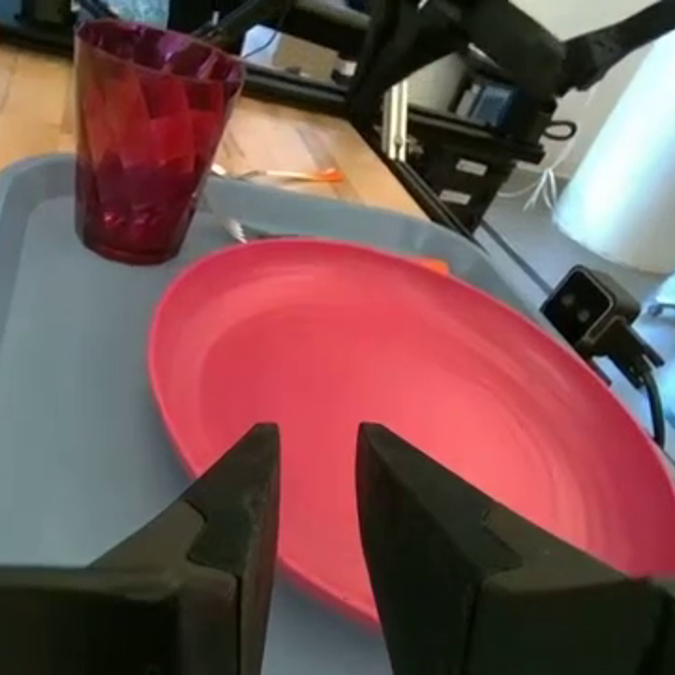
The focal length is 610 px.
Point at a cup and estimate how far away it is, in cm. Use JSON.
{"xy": [160, 83], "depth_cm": 29.1}
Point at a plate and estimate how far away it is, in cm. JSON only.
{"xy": [317, 338], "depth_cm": 34.1}
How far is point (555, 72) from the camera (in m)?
0.335
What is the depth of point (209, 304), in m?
0.320
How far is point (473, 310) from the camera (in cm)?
37.3
